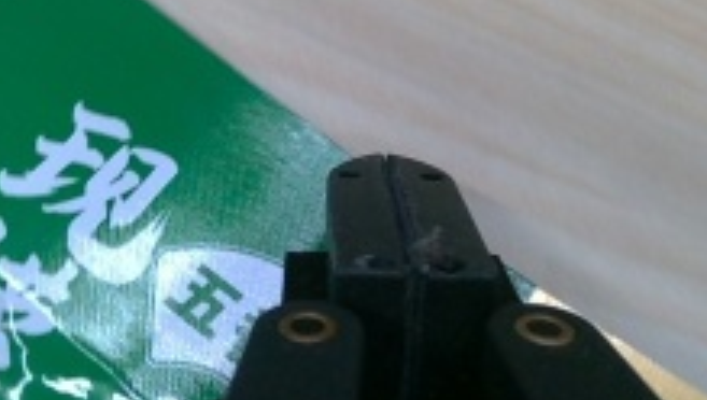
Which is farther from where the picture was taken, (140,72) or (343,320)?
(140,72)

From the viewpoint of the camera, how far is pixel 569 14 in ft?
0.457

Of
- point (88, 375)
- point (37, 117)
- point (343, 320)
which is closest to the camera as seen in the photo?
point (343, 320)

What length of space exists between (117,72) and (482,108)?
0.068 m

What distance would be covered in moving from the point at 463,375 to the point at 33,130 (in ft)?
0.283

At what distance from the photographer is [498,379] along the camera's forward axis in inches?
2.71

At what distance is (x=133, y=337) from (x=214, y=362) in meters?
0.017

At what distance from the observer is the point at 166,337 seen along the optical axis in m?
0.114

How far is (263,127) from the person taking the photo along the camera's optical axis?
0.126 m

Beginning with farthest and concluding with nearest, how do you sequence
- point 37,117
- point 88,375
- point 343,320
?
point 37,117, point 88,375, point 343,320

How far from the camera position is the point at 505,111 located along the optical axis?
0.131 metres

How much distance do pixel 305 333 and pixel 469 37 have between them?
3.26 inches

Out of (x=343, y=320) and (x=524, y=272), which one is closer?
(x=343, y=320)

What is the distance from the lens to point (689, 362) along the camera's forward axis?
12.1cm

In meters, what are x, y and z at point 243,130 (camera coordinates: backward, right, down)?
(-0.125, -0.020, -0.013)

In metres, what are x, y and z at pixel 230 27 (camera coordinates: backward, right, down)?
(-0.131, -0.024, -0.033)

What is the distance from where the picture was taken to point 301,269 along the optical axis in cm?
8.7

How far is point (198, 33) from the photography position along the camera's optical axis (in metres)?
0.130

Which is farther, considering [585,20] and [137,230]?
[585,20]

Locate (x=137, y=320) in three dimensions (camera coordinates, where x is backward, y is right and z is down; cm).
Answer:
(-11.4, -3.5, 2.0)

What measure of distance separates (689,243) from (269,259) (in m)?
0.074

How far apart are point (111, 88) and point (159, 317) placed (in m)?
0.043

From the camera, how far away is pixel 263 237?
112mm
